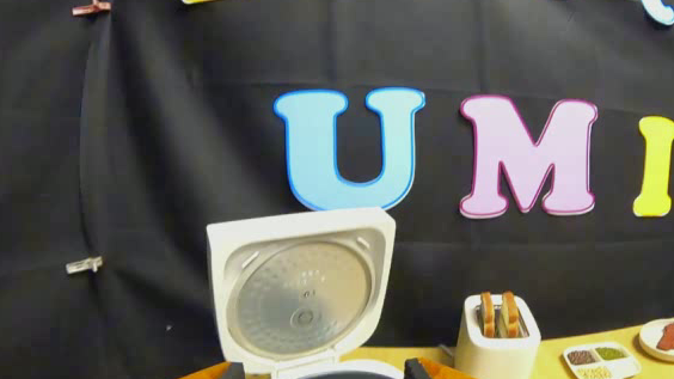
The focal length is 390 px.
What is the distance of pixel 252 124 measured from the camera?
82.4 centimetres

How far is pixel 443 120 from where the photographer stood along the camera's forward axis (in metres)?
0.80

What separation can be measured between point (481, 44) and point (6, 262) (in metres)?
1.15

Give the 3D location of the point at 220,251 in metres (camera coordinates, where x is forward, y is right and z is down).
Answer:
(0.382, -0.122, 0.074)

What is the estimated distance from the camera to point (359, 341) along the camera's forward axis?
1.717 feet

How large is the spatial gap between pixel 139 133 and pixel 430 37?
735mm

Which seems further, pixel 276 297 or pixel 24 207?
pixel 24 207

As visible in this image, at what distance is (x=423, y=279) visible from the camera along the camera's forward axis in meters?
0.83

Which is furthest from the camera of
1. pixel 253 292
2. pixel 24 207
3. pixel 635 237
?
pixel 635 237

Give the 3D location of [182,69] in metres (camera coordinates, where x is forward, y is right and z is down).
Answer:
(0.817, -0.366, -0.325)

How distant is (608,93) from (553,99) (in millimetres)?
172

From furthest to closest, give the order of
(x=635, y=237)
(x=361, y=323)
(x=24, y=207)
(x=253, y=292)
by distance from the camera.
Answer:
(x=635, y=237) > (x=24, y=207) > (x=361, y=323) > (x=253, y=292)

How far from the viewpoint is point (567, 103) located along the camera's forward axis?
2.493 feet

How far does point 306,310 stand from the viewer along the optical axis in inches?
18.33

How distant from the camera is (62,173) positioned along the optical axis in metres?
0.72

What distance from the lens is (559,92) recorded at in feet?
2.50

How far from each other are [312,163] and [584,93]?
683 millimetres

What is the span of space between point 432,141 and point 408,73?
17.9 centimetres

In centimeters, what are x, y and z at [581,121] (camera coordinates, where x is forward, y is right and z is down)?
(75.9, 58.0, -18.3)

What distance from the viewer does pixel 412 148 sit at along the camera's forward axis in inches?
31.84

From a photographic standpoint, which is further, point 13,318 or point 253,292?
point 13,318

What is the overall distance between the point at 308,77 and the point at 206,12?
1.086 ft

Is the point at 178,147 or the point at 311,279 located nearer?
the point at 311,279
